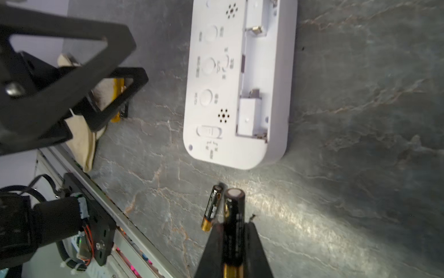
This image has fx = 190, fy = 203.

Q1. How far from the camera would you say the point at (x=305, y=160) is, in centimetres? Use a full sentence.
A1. Measured from the camera, the point at (x=305, y=160) is 15.0 cm away.

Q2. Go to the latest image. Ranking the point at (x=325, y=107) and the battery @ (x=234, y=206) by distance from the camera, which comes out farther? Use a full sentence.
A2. Of the pair the point at (x=325, y=107) and the battery @ (x=234, y=206), the one farther out is the point at (x=325, y=107).

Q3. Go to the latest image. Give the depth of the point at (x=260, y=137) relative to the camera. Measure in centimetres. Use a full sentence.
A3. From where the picture was taken, the point at (x=260, y=137) is about 12.6 cm away.

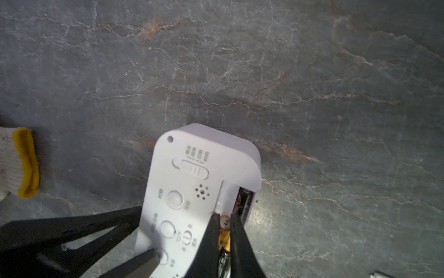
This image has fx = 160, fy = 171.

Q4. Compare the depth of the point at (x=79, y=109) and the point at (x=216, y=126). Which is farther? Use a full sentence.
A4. Seen from the camera, of the point at (x=79, y=109) and the point at (x=216, y=126) the further one is the point at (x=79, y=109).

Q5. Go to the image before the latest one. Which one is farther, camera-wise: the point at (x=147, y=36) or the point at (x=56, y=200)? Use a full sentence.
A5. For the point at (x=147, y=36) versus the point at (x=56, y=200), the deeper object is the point at (x=56, y=200).

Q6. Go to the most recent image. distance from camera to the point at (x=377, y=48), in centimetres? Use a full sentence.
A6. The camera sees the point at (x=377, y=48) at a depth of 11.6 cm.

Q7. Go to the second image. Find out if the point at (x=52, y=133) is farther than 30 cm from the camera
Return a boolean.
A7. false

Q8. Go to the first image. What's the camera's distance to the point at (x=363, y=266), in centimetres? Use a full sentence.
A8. The range from the camera to the point at (x=363, y=266) is 13.0 cm.

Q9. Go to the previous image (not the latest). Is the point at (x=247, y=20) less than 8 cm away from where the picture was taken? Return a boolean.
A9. false

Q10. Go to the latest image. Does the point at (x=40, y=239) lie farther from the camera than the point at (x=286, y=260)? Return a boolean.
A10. false

